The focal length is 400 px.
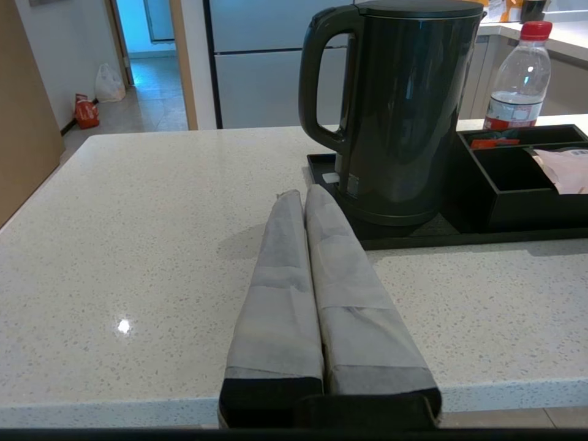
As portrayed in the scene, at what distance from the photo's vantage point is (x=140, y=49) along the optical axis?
5.419 metres

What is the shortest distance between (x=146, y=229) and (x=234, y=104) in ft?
5.174

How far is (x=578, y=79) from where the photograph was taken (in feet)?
5.074

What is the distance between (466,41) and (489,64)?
1915mm

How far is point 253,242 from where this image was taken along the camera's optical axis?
0.491 meters

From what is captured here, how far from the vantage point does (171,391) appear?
321mm

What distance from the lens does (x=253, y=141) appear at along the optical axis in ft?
2.464

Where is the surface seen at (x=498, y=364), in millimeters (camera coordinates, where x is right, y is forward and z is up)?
(175, 351, -124)

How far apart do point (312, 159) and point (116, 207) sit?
0.316m

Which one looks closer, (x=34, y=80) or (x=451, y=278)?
(x=451, y=278)

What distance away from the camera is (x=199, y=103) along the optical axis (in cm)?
204.0

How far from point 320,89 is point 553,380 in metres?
1.795

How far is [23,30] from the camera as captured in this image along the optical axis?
2.472 metres

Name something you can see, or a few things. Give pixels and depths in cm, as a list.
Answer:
- kettle (401, 111): 44.4 cm

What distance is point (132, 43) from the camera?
533.6 centimetres

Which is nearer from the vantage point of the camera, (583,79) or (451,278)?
(451,278)

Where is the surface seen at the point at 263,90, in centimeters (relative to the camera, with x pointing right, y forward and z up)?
(-15.0, 194.7, 63.0)

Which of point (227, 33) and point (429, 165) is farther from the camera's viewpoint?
point (227, 33)
